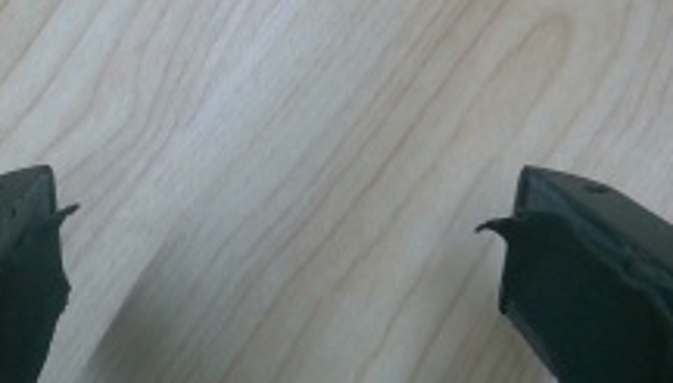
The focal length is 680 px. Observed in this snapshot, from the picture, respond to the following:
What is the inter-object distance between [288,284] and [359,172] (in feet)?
0.080

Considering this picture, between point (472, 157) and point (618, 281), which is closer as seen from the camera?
point (618, 281)

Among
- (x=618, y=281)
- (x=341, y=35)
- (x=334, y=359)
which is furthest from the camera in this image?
(x=341, y=35)

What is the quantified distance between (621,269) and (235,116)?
7.2cm

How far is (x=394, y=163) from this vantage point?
126mm

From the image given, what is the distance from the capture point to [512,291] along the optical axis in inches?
4.45

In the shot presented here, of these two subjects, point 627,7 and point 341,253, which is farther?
point 627,7

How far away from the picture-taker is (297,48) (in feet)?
0.437

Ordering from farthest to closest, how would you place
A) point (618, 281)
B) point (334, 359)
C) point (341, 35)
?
point (341, 35) → point (334, 359) → point (618, 281)

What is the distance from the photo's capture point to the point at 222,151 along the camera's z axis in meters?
0.125

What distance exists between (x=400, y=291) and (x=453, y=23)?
0.054m

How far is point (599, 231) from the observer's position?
8.7 cm

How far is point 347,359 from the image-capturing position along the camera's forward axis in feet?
0.372

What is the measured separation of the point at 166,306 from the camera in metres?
0.114

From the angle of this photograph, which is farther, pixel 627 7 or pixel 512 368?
pixel 627 7

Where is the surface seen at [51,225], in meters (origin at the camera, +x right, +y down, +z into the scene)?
(-0.042, 0.005, 0.095)

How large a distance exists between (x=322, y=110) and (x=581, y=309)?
0.060 meters

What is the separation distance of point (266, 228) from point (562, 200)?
5.0cm

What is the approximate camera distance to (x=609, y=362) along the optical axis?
83mm

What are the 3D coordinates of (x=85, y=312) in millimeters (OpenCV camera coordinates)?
(-44, 21, 113)

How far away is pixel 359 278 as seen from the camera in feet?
0.388

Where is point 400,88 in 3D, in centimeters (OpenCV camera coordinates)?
(1.1, -1.9, 13.1)

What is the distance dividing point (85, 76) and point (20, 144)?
0.061ft
